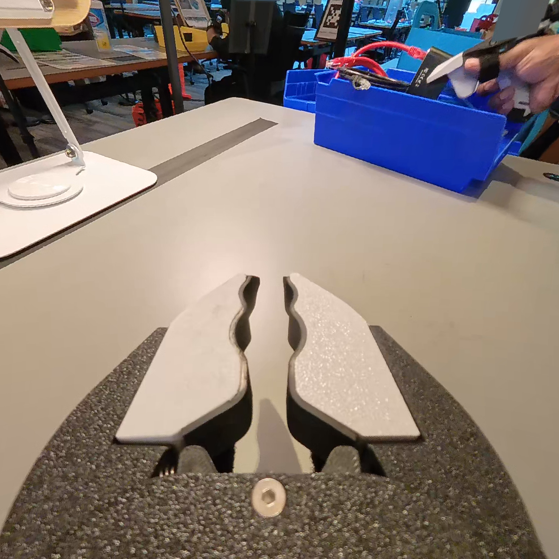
Of the two, the surface at column 241, row 46 and the surface at column 454, row 433, which one is farther back? Reply in plain English. Measured from the camera, the farther of the surface at column 241, row 46 and the surface at column 454, row 433 is the surface at column 241, row 46.
If I'm looking through this camera, how far away is the surface at column 458, row 92? Reply in plain English. The surface at column 458, row 92 has a depth from the camera of 48.6 cm.
What distance separates the surface at column 65, row 228 from the camera? Reply in plain English. The range from the camera to the surface at column 65, row 228 is 29.9 cm.
How far back from the lens is the surface at column 208, row 186? Reply in plain English. As far as I can tell, the surface at column 208, row 186 is 39.7 cm from the camera.
From where this photo was taken, how far away is the surface at column 545, row 350? Reply in plain English. From the viewpoint of this photo, the surface at column 545, row 350 is 23.9 cm away.
Under 300 cm from the camera, the surface at column 246, row 50? Answer yes or no. yes
